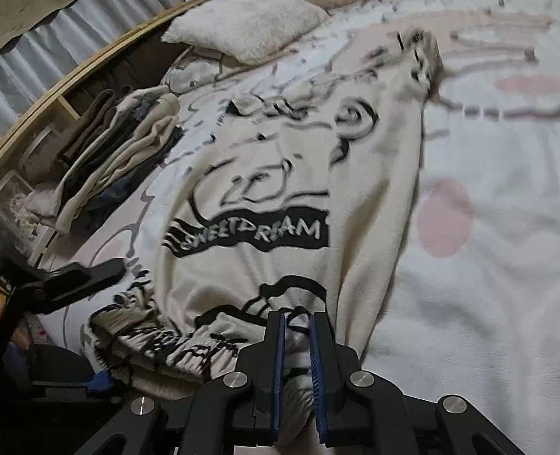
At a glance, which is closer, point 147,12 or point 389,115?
point 389,115

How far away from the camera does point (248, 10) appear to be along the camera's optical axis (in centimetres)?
68.1

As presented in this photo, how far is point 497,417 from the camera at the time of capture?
6.1cm

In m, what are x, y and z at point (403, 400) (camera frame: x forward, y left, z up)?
(0.063, -0.031, -0.044)

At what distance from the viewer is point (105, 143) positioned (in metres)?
0.428

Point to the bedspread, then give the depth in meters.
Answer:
(540, 222), 0.094 meters

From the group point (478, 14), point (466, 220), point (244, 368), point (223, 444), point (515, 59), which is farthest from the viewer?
point (478, 14)

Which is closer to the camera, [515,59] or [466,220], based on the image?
[466,220]

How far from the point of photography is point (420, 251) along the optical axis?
0.121 m

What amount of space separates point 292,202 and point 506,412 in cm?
13.7

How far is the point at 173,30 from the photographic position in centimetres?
73.3

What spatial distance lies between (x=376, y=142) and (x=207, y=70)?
2.584 ft

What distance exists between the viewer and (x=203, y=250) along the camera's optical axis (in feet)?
0.554

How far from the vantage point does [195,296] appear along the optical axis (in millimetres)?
149

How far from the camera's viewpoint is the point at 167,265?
0.174m

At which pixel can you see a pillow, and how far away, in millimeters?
(247, 21), 668 millimeters

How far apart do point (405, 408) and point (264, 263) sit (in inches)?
3.74

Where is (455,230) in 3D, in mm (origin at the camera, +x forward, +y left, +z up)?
(119, -79, -1)

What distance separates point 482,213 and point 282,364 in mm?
109

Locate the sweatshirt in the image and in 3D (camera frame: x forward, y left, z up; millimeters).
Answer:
(276,202), at (167, 2, 14)
